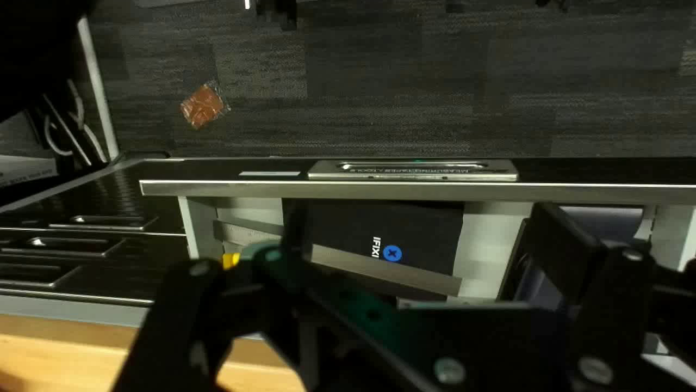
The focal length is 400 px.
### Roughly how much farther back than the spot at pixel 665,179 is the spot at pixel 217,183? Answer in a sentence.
The gap is 8 centimetres.

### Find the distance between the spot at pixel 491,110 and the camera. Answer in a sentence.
Its depth is about 126 centimetres.

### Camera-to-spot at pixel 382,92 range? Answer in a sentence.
That's 132 centimetres.

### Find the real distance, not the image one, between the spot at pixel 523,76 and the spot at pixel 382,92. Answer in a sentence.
I'd say 43 centimetres.

